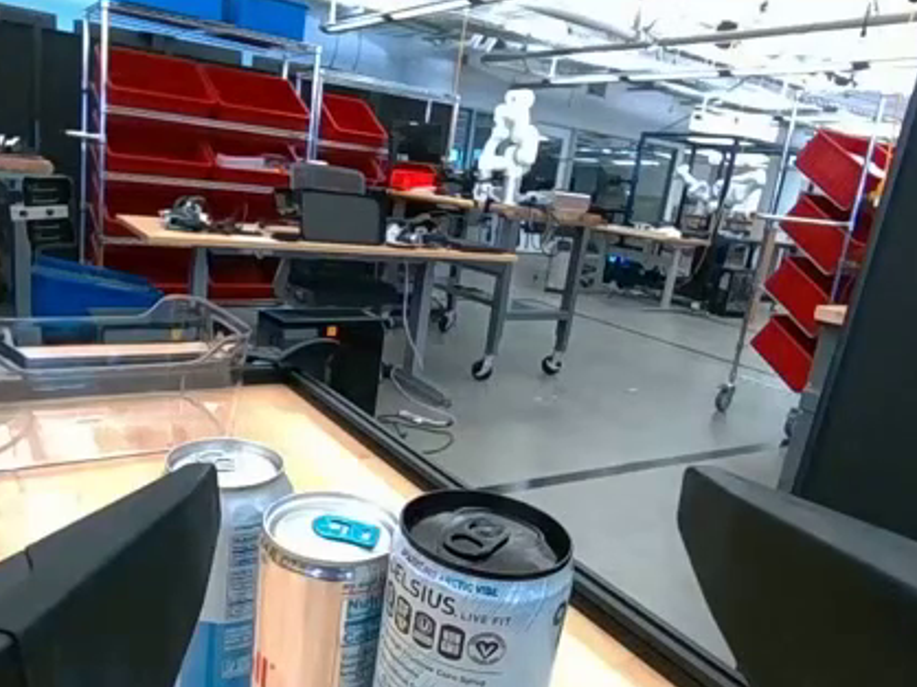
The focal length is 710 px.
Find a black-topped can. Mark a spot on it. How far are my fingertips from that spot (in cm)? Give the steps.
Where the fingertips would meet: pixel (446, 488), depth ≈ 10.9 cm
Black-topped can: pixel (479, 558), depth ≈ 21.0 cm
Forward = object depth − fingertip depth = 21.0 − 10.9 = 10.1 cm
Right of the fingertips ≈ 2.0 cm
Down from the fingertips ≈ 3.8 cm
Total distance = √(forward² + right² + down²) = √(10.1² + 2.0² + 3.8²) = 11.0 cm
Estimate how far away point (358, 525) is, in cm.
26.4
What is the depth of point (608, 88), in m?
5.344
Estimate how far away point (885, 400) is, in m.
1.121
